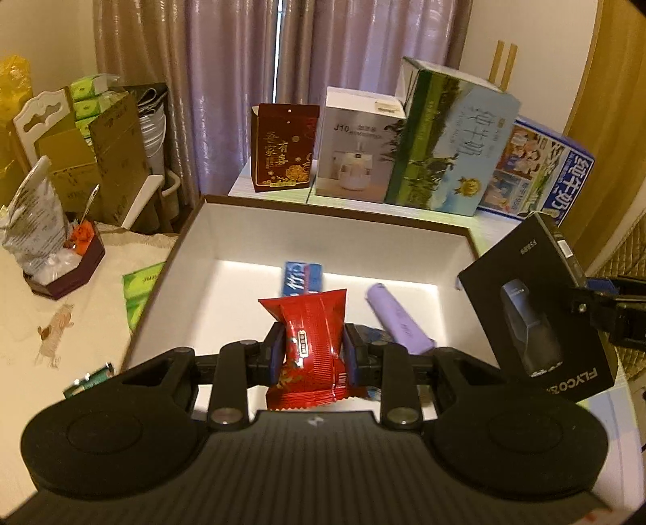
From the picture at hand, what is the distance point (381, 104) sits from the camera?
1.515 ft

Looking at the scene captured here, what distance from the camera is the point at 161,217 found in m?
1.317

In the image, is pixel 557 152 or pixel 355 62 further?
pixel 355 62

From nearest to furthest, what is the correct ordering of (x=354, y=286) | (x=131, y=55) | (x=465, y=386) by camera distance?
(x=465, y=386)
(x=354, y=286)
(x=131, y=55)

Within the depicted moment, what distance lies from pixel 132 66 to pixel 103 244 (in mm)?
1087

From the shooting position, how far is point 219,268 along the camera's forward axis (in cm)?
42.1

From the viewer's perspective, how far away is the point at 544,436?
0.040 m

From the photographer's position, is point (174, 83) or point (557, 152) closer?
point (557, 152)

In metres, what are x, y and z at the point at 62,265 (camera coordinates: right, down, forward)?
(-0.729, 0.026, 0.640)

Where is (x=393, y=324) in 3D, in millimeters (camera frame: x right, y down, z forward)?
(96, 84, 356)

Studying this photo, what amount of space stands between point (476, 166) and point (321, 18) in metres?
1.034

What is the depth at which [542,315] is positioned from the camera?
0.148 meters

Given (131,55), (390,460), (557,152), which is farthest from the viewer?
(131,55)

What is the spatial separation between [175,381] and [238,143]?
1.589 m

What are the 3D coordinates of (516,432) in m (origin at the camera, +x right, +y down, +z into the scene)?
(0.042, 0.037, 0.044)

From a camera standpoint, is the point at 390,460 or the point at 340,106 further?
the point at 340,106

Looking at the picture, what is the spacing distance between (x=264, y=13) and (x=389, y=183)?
107.6 centimetres

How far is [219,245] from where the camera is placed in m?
0.408

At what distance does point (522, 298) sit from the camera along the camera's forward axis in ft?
0.534

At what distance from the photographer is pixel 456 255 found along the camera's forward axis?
381mm

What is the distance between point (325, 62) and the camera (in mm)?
1145

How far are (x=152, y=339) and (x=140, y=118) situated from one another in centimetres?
119.2

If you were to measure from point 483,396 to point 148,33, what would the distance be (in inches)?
67.79
